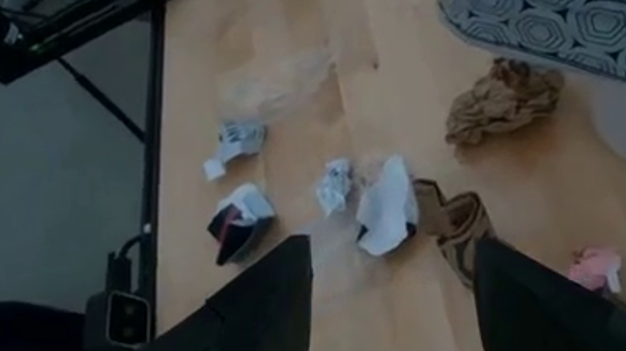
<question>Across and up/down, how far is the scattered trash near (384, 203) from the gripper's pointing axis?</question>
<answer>You'd move 2.5cm to the right and 10.9cm down.</answer>
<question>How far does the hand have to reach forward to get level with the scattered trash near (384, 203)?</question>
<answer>I'd say 27.4cm.</answer>
